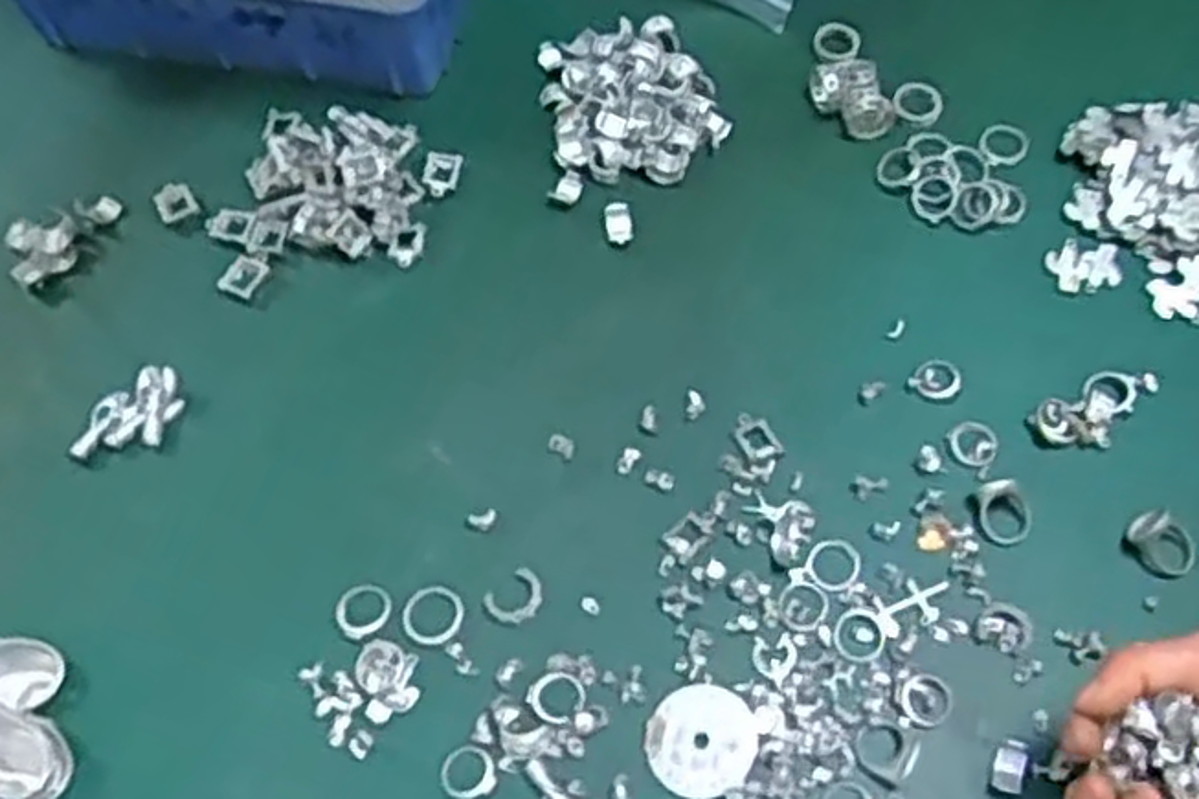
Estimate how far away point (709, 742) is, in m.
0.483
